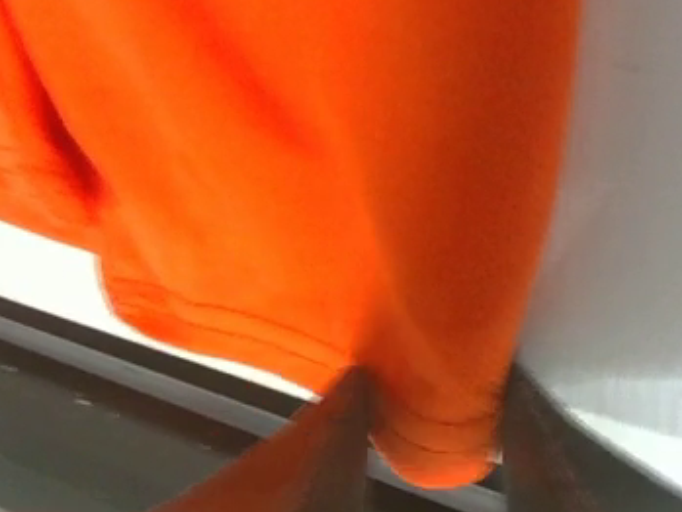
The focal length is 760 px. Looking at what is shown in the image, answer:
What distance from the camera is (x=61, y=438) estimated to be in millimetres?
311

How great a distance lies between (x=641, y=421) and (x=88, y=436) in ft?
0.720

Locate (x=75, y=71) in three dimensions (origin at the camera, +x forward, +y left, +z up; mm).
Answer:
(158, 52, 36)

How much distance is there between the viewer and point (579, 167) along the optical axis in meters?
0.115

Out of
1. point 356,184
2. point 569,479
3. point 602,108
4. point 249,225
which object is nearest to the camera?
point 569,479

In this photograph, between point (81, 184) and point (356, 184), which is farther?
point (81, 184)

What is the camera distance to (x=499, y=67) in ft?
0.361

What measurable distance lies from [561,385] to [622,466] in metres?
0.058

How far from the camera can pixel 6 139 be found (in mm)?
174

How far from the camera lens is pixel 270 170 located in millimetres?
144

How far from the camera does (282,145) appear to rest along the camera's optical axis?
14.1 centimetres

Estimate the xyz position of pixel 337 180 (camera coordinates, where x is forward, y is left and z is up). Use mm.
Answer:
(138, 1, 14)

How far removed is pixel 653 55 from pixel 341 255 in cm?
6.9

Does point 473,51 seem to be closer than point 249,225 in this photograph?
Yes

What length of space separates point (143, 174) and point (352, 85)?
60 millimetres

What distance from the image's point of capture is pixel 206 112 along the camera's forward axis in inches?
5.63

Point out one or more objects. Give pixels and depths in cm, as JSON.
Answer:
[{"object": "orange cloth", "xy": [262, 45], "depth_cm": 13.2}]

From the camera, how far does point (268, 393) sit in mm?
218
